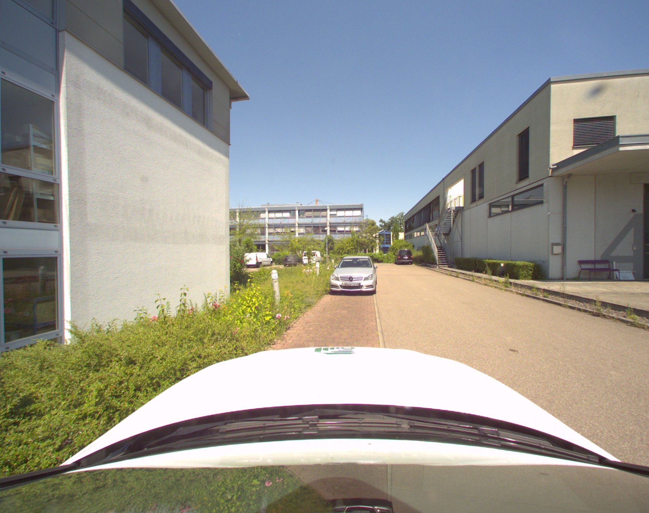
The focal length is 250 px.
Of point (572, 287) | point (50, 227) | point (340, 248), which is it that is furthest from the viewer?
point (340, 248)

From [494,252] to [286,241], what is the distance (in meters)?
28.3

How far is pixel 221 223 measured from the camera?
10481mm

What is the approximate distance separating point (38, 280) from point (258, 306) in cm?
489

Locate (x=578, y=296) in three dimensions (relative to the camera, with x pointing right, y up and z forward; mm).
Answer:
(7432, -1150, 7048)

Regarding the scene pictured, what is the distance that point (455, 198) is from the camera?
25.9 meters

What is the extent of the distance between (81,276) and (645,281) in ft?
61.1

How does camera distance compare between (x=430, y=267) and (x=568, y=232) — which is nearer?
(x=568, y=232)

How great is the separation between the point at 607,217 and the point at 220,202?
17031mm

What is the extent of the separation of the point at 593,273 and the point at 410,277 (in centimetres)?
824

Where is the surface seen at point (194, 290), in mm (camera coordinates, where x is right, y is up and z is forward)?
(-4635, -1200, 9052)

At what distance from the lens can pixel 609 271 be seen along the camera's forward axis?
421 inches

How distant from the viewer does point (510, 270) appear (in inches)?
484

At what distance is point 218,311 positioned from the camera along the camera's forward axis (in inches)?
213

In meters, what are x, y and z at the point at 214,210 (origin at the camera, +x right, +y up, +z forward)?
(-4.41, 1.82, 10.10)

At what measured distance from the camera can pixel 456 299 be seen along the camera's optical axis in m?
8.17

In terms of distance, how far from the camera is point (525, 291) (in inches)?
351

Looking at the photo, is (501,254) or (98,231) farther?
(501,254)

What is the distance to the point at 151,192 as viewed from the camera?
7387mm

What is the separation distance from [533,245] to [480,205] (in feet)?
22.0

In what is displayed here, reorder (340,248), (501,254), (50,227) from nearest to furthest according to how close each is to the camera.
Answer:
(50,227), (501,254), (340,248)

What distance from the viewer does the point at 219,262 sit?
34.0 ft

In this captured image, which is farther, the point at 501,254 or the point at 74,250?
the point at 501,254
